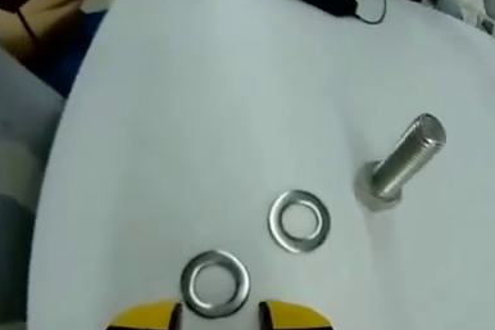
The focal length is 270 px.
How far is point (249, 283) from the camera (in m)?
0.133
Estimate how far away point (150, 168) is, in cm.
16.8
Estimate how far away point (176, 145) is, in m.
0.175
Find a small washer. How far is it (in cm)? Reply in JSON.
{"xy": [209, 258], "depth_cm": 14.0}
